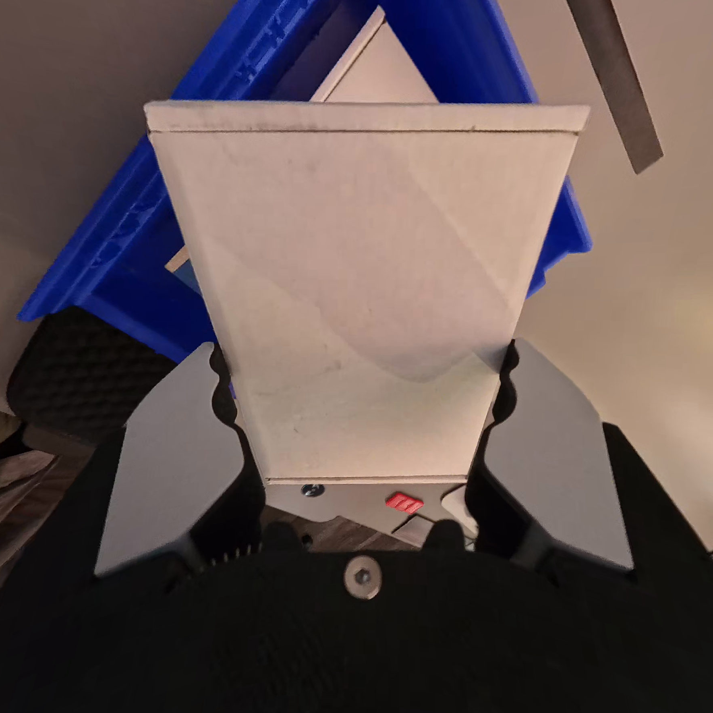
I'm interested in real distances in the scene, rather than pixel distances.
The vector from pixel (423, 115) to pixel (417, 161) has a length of 9 millimeters.
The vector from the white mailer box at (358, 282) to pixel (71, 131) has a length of 263 millimeters.
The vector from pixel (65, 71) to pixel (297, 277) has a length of 250 millimeters.
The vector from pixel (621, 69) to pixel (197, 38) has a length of 305 millimeters.
